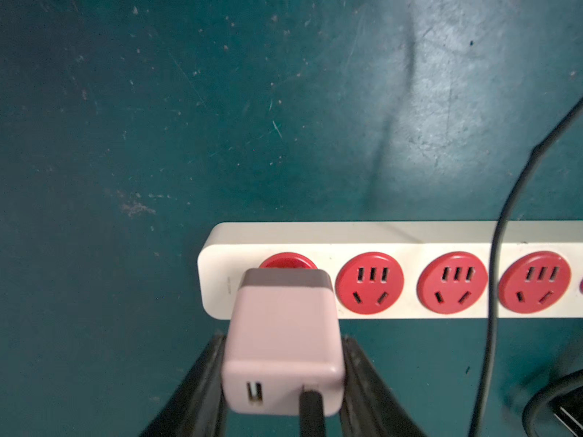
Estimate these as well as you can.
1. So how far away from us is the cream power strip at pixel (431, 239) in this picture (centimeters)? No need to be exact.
13 centimeters
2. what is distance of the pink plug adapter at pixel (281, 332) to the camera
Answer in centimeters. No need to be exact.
8 centimeters
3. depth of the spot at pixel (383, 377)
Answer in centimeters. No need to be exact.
20 centimeters
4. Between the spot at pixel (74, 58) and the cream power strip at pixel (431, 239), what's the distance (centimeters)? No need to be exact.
20 centimeters
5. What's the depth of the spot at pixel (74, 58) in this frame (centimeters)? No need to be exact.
12 centimeters
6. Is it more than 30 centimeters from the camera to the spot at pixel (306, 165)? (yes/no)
No
